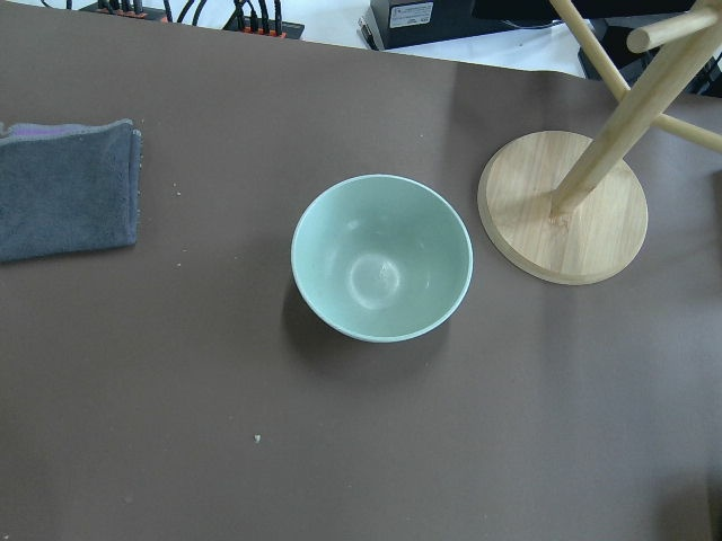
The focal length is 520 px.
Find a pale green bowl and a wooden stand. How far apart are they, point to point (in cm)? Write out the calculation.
Pale green bowl: pixel (381, 256), depth: about 43.1 cm
Wooden stand: pixel (562, 205), depth: about 44.4 cm
Difference across the image: about 16.0 cm
Depth difference = 44.4 - 43.1 = 1.3 cm
Total distance = sqrt(difference across the image^2 + depth difference^2) = sqrt(16.0^2 + 1.3^2) = 16.1 cm
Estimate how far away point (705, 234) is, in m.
0.465
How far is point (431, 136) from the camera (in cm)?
49.2
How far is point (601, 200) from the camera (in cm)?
46.1
